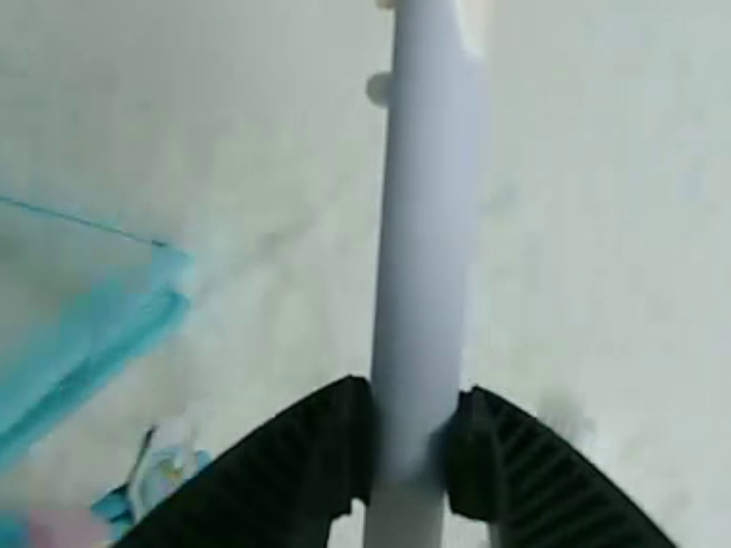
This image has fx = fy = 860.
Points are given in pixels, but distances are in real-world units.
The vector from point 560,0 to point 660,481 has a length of 6.9 inches.
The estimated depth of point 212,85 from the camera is 12.2 inches.
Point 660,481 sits 11.2 inches from the camera.
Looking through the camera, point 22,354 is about 11.4 inches away.
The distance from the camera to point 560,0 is 12.4 inches.
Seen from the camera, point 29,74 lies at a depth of 12.2 inches.
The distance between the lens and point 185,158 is 12.0 inches.
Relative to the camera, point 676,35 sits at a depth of 12.3 inches.
